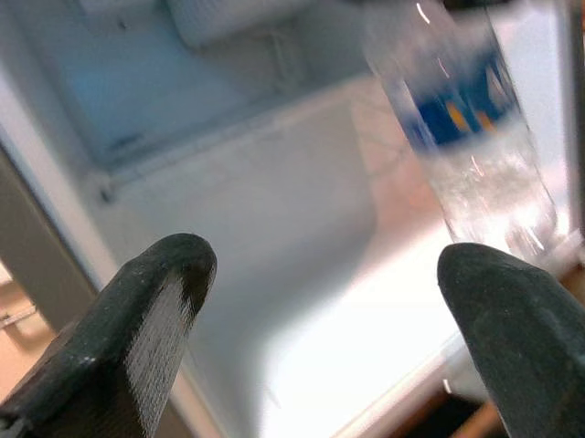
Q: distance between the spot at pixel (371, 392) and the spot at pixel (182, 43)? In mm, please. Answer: Close to 453 mm.
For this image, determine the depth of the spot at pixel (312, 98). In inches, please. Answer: Its depth is about 16 in.
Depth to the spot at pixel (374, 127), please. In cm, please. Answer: The camera is 45 cm from the spot at pixel (374, 127).
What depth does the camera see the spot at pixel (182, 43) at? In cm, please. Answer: It's about 47 cm away.
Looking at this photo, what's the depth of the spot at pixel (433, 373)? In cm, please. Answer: It's about 27 cm away.
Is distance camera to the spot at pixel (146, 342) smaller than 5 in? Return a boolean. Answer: True
